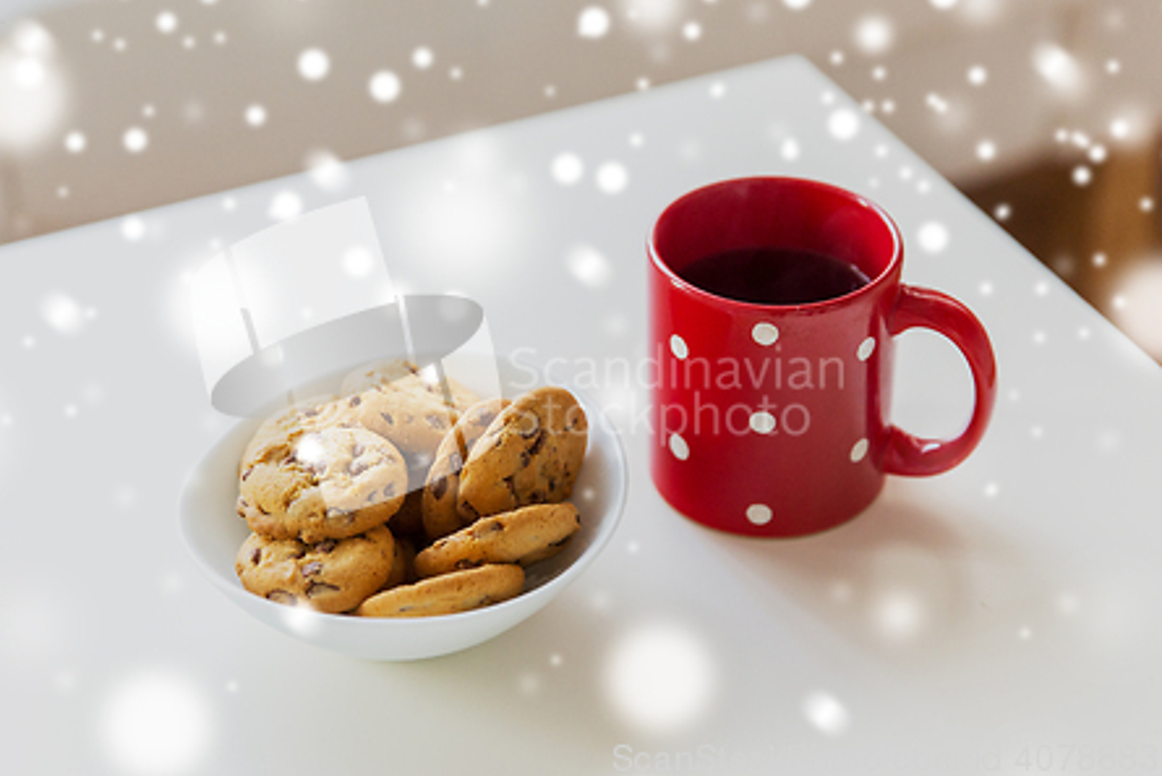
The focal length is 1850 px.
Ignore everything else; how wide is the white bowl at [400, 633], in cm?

14.0 centimeters

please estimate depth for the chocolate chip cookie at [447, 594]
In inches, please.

23.3 inches

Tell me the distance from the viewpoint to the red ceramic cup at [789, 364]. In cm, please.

63.5 centimeters

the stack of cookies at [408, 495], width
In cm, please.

11.4 centimeters

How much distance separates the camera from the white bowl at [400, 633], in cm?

59.5 centimeters

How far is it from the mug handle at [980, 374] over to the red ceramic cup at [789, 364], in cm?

7.1 centimeters

